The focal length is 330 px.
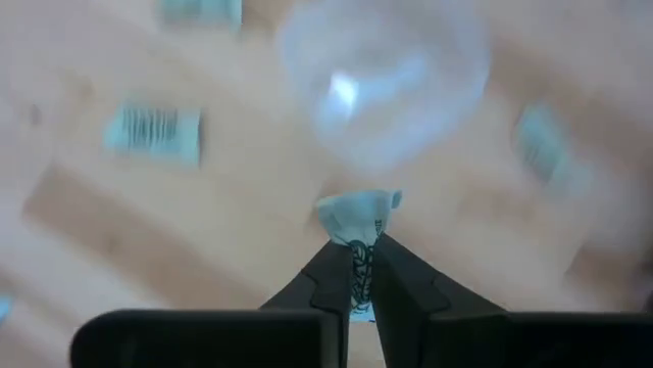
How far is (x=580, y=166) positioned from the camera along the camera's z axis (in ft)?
0.704

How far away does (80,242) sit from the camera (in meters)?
0.204

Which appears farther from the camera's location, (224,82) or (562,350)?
(224,82)

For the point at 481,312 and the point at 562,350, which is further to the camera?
the point at 481,312

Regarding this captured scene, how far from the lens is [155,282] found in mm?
205

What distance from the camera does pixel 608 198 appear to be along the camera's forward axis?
0.214 meters

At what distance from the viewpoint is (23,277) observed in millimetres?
202

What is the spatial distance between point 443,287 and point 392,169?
14.8 cm

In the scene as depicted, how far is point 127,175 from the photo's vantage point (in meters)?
0.206

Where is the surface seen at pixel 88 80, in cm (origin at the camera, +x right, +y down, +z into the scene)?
(-15.1, -6.6, 20.7)

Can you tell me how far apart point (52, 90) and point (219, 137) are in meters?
0.109

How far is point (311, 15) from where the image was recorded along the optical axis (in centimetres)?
21.2

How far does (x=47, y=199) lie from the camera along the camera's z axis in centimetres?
20.4

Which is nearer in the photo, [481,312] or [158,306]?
[481,312]

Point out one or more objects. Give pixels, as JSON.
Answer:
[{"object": "round clear plastic cup", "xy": [383, 76]}]

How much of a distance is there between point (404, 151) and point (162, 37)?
170 millimetres

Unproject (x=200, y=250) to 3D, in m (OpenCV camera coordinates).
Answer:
(-0.079, 0.040, 0.206)

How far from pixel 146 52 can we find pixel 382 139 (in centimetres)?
15.9
